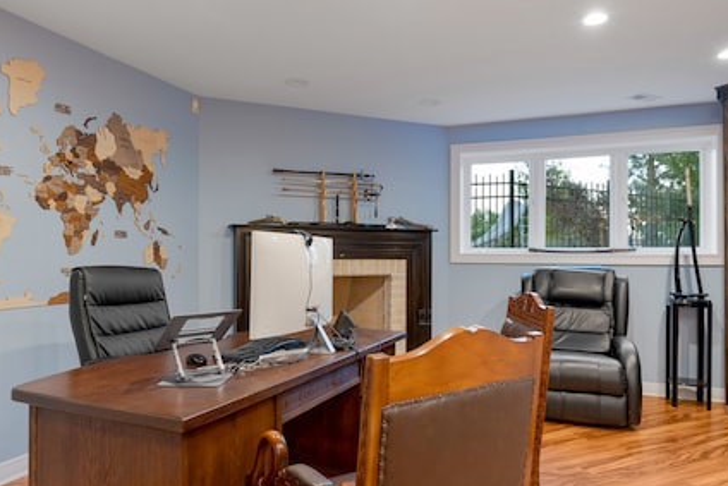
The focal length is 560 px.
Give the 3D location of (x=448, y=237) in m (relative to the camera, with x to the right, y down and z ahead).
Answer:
(0.78, -0.05, 5.15)

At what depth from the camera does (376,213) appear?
4873 mm

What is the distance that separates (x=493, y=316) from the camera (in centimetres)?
497

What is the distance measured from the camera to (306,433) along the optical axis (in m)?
2.45

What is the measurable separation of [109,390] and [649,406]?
402 cm

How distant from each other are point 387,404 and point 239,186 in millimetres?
3575

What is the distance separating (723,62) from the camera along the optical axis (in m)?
3.58

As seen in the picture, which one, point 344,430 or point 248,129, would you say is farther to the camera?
point 248,129

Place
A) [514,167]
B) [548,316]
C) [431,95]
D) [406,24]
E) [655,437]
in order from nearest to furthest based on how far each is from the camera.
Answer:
[548,316] → [406,24] → [655,437] → [431,95] → [514,167]

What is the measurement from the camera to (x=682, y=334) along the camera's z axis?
4.47 metres

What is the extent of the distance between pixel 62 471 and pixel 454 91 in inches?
137

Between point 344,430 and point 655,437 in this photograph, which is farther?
point 655,437

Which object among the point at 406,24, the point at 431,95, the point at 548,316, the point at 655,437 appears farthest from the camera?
the point at 431,95

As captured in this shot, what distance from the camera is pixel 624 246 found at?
4.77m

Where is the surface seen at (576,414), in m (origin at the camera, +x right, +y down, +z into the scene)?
(1.43, 1.16, 3.76)

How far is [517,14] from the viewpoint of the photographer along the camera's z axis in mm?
2855

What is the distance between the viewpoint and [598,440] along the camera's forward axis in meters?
3.48

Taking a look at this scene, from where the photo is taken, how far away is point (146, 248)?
3.77m

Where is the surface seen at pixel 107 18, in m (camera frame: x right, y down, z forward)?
(-1.33, -1.16, 2.89)

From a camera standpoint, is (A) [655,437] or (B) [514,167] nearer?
(A) [655,437]

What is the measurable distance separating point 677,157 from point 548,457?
2866 mm

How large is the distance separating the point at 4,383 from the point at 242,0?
2.27m

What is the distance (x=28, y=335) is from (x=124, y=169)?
3.91ft
